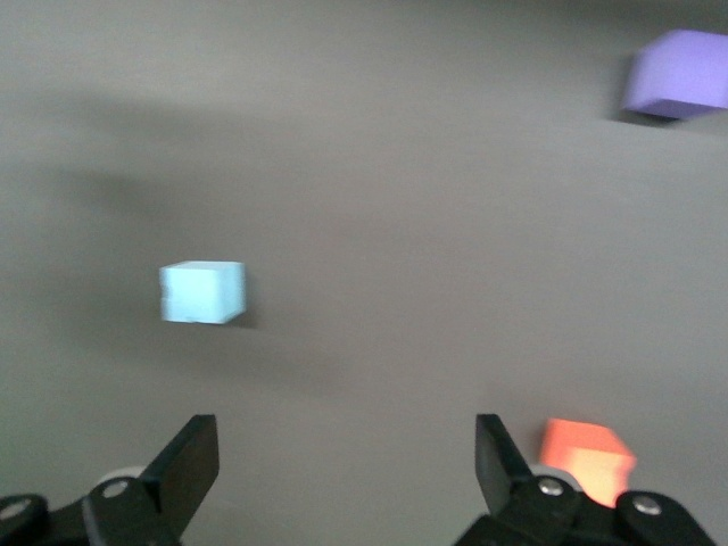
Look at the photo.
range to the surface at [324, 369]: 53 cm
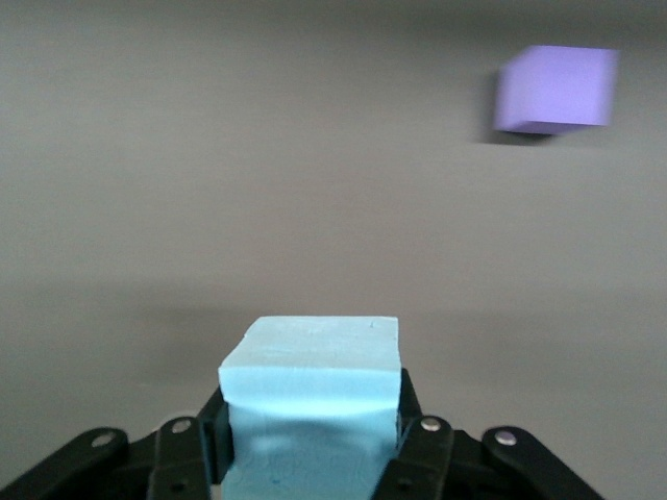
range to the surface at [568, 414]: 43 cm
